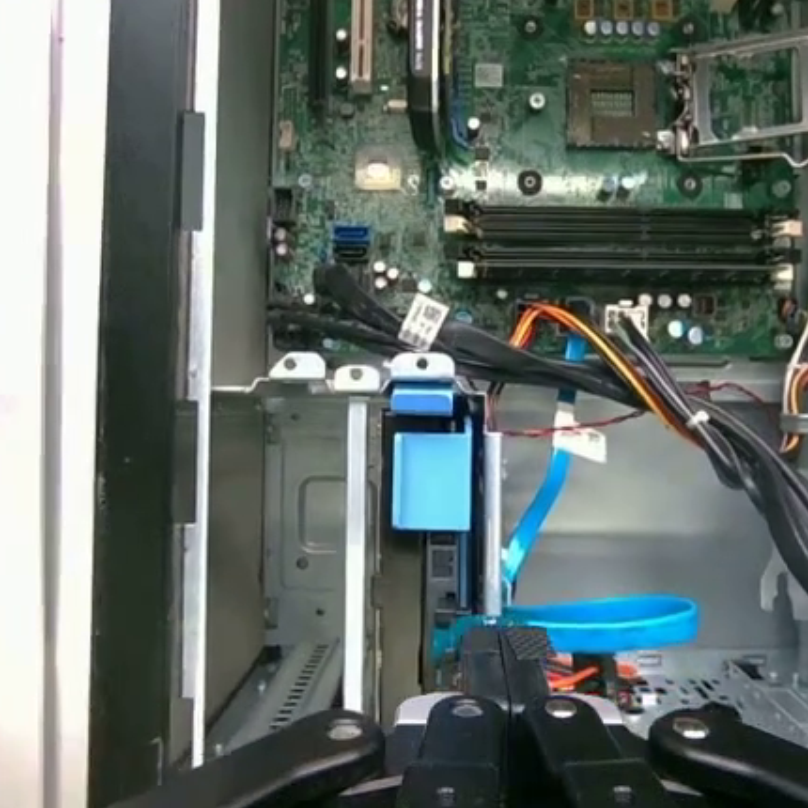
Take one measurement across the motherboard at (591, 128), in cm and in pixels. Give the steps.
Physical span ≈ 22.2 cm
Opposite edges: (277, 116), (763, 135)
Apparent span = √((763 - 277)² + (135 - 116)²) = 486 px
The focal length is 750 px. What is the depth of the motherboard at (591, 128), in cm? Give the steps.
Distance = focal length · physical span / apparent span = 750 · 22.2 / 486 = 34.3 cm
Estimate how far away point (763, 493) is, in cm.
26.6
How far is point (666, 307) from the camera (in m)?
0.336
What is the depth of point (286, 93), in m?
0.349
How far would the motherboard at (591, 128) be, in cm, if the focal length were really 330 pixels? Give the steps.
Distance = focal length · physical span / apparent span = 330 · 22.2 / 486 = 15.1 cm
